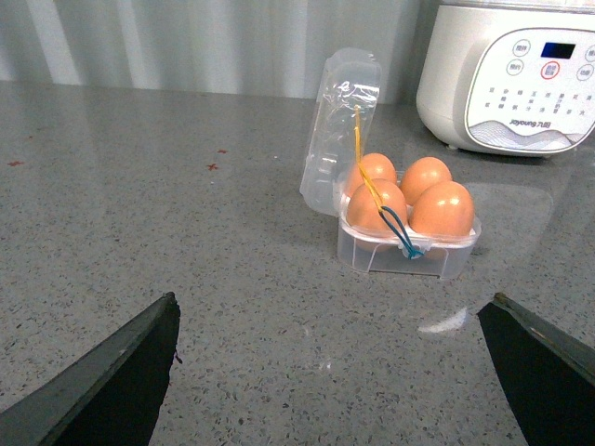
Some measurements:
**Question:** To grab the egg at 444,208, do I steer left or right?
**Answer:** Right, judging by the image.

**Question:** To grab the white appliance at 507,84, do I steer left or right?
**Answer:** Right, judging by the image.

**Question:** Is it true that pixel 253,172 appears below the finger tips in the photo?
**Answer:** No.

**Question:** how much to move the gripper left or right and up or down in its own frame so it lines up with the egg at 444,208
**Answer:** Shift 9.1 cm right and 4.4 cm down.

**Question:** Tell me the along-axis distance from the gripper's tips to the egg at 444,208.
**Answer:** Estimated 14.5 cm.

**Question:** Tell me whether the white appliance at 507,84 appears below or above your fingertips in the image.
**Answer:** In the image, the white appliance at 507,84 is above the fingertips.

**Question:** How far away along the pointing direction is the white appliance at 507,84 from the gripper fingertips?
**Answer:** 36.1 cm in the pointing direction.

